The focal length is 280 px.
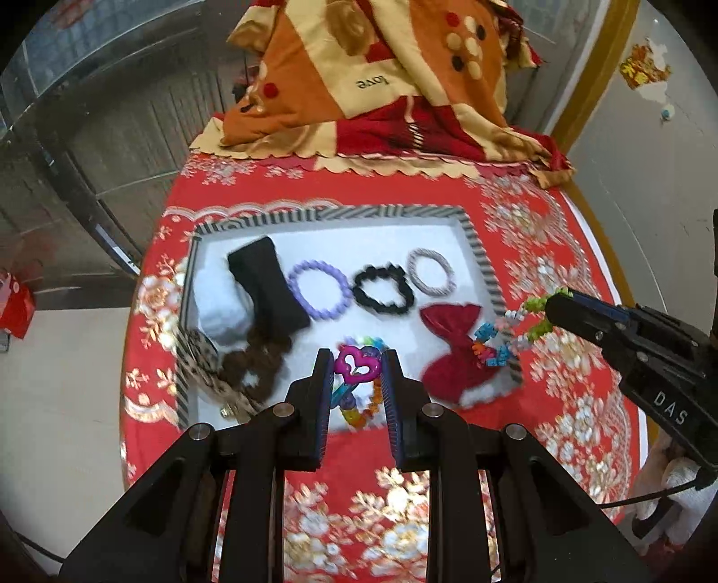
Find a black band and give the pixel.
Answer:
(267, 285)

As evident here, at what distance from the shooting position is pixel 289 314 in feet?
0.82

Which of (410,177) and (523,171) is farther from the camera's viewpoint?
(523,171)

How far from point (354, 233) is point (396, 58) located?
36.0cm

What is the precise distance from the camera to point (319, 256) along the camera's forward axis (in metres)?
0.31

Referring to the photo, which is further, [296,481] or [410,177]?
[410,177]

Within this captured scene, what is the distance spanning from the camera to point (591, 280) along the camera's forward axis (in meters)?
0.35

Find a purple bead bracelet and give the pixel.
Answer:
(320, 289)

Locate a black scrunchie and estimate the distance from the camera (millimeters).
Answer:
(380, 289), 300 millimeters

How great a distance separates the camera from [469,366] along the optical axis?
9.72 inches

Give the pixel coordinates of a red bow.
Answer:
(458, 367)

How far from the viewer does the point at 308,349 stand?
0.872 ft

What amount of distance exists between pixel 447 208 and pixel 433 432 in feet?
0.99

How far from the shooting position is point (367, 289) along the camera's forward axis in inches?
11.79

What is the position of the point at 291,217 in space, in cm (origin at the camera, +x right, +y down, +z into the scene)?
(-7.3, -8.6, 30.2)

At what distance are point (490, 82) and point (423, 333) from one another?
0.56 metres

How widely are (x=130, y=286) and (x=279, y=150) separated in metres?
1.29

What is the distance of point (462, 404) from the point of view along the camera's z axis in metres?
0.25

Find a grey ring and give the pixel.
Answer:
(432, 271)

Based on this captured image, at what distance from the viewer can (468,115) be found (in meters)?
0.40

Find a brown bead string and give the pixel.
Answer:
(263, 359)

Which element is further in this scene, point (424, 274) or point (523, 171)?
point (523, 171)

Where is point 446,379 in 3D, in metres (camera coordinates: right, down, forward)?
(0.087, 0.082, 0.245)
